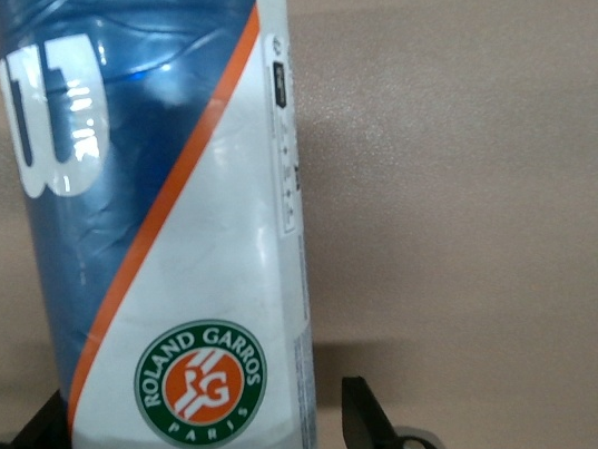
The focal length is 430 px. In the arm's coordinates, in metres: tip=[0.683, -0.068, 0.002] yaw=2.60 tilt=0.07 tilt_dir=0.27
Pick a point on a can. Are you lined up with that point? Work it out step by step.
Can: at (165, 216)
Where the gripper would land: (218, 373)
Error right in the image ≈ -0.002 m
Error up in the image ≈ 0.073 m
Image right, in the arm's axes = (cos(yaw), sin(yaw)) = (cos(2.60), sin(2.60)) = (-0.857, 0.516)
Image up, in the arm's axes = (-sin(yaw), cos(yaw)) = (-0.516, -0.857)
Move = error right × image right + error up × image up = -0.002 × (-0.857, 0.516) + 0.073 × (-0.516, -0.857) = (-0.036, -0.064) m
Goal = tip + move = (0.683, -0.068) + (-0.036, -0.064) = (0.647, -0.132) m
Distance to move = √((-0.036)² + (-0.064)²) = 0.073 m
Lined up (within 0.02 m)? 0.073 ≥ 0.02, so no
